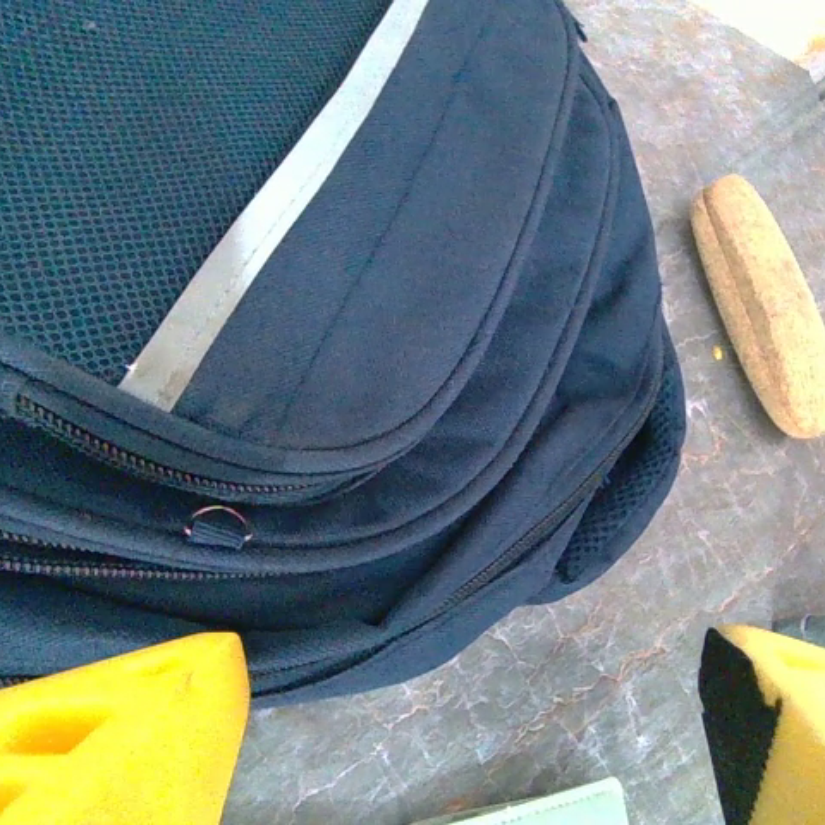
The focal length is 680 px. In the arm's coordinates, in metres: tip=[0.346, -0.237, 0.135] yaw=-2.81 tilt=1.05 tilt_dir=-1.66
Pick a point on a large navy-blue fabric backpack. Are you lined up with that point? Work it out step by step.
Large navy-blue fabric backpack: at (301, 365)
Spot straight below the gripper: (217, 705)
Error right in the picture ~ -0.018 m (as if seen from straight overhead; perspective puts the point's pixel right of the landing spot)
Error up in the picture ~ 0.059 m
Picture right, in the arm's axes = (cos(yaw), sin(yaw)) = (cos(-2.81), sin(-2.81)) = (-0.946, -0.326)
Picture up, in the arm's axes = (-sin(yaw), cos(yaw)) = (0.326, -0.946)
Move = error right * picture right + error up * picture up = -0.018 * (-0.946, -0.326) + 0.059 * (0.326, -0.946) = (0.036, -0.050) m
Target = tip + move = (0.346, -0.237) + (0.036, -0.050) = (0.382, -0.287) m
Length of the move = sqrt(0.036**2 + (-0.050)**2) = 0.062 m
Lined up (within 0.02 m)? 0.062 >= 0.02, so no
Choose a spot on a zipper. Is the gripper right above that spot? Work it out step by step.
Zipper: at (76, 437)
Spot straight below the gripper: (217, 705)
Error right in the picture ~ -0.053 m
Error up in the picture ~ 0.036 m
Picture right, in the arm's axes = (cos(yaw), sin(yaw)) = (cos(-2.81), sin(-2.81)) = (-0.946, -0.326)
Picture up, in the arm's axes = (-sin(yaw), cos(yaw)) = (0.326, -0.946)
Move = error right * picture right + error up * picture up = -0.053 * (-0.946, -0.326) + 0.036 * (0.326, -0.946) = (0.062, -0.017) m
Target = tip + move = (0.346, -0.237) + (0.062, -0.017) = (0.408, -0.254) m
Length of the move = sqrt(0.062**2 + (-0.017)**2) = 0.064 m
Lined up (within 0.02 m)? 0.064 >= 0.02, so no
